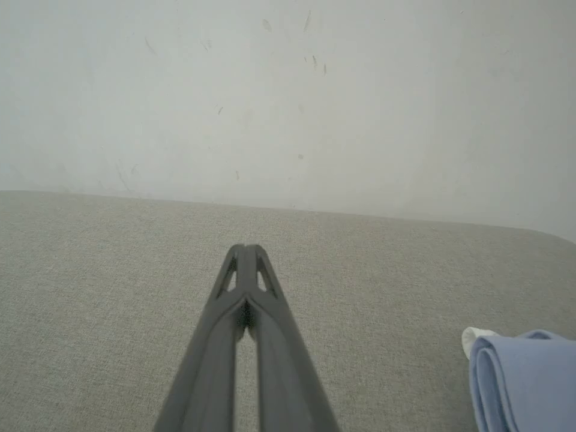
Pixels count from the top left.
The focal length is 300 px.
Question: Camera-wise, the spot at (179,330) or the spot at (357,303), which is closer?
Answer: The spot at (179,330)

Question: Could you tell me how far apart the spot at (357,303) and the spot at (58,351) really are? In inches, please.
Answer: 10.7 in

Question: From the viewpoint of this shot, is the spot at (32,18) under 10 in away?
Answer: No

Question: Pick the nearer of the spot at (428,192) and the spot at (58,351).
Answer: The spot at (58,351)

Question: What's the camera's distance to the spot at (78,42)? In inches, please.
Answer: 18.8 in

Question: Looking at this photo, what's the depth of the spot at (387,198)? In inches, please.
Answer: 24.8 in

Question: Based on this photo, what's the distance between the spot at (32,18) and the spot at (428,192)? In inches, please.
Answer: 31.6 in

